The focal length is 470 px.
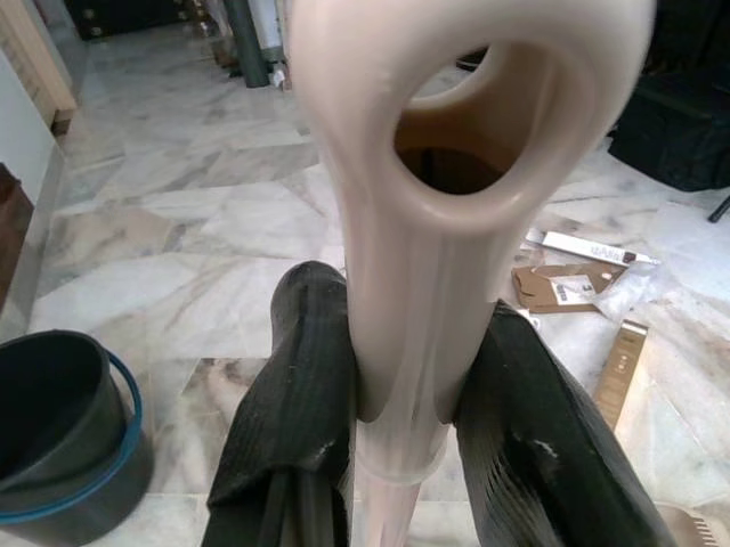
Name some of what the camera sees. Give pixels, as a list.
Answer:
- broom handle (422, 227)

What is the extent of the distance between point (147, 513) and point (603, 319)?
3.229 ft

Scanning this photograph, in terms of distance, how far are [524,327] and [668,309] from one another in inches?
45.24

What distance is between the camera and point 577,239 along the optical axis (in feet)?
3.89

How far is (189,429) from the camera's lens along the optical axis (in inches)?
35.98

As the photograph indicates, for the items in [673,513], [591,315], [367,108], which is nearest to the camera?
[367,108]

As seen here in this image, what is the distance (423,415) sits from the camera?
7.9cm

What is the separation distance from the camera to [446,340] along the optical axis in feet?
0.21

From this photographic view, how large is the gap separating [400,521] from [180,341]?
3.486 ft

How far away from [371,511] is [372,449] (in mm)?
47

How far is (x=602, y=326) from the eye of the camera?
100.8cm

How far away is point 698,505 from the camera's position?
2.402 feet

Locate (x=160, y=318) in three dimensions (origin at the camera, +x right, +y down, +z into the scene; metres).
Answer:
(-0.513, 0.119, 1.158)

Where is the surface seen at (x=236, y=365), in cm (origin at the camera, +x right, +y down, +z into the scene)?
(-28.4, 20.8, 102.1)

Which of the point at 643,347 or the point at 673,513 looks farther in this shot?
the point at 643,347

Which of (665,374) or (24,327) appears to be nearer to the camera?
(665,374)

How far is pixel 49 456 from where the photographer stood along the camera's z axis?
61.9cm

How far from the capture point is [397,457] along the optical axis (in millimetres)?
94
